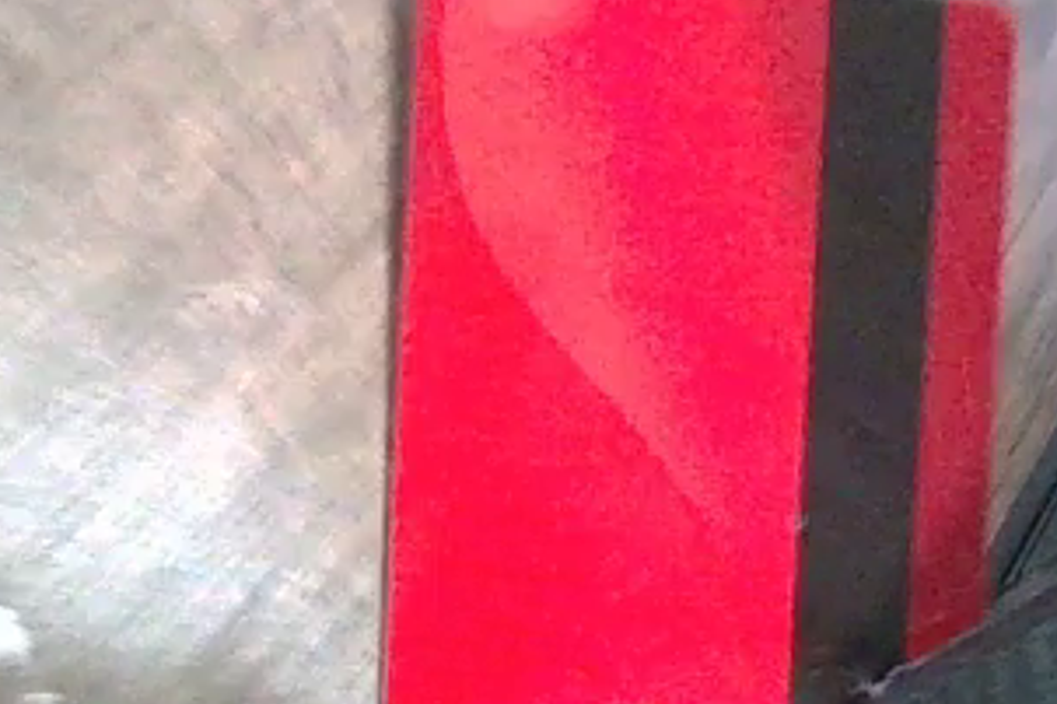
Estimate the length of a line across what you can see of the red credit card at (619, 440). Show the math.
Actual size ≈ 5.4 cm
Opposite edges: (398, 429), (985, 460)
Size in pixels = √((985 − 398)² + (460 − 429)²) = 588 px
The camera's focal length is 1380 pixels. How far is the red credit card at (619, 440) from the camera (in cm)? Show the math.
Depth = focal length × actual size ÷ size in pixels = 1380 × 5.4 ÷ 588 = 12.7 cm
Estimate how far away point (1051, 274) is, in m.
0.19
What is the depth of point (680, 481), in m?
0.12
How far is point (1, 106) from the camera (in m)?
0.10
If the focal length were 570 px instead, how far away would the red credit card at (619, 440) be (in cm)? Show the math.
Depth = focal length × actual size ÷ size in pixels = 570 × 5.4 ÷ 588 = 5.2 cm
